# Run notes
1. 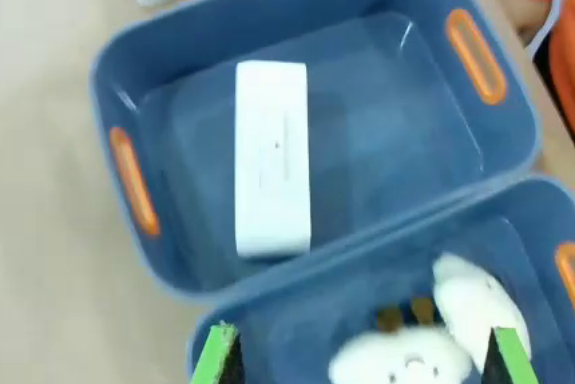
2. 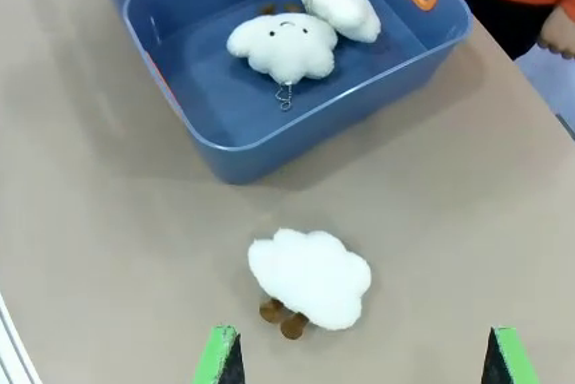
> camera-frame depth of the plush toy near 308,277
0.380 metres.
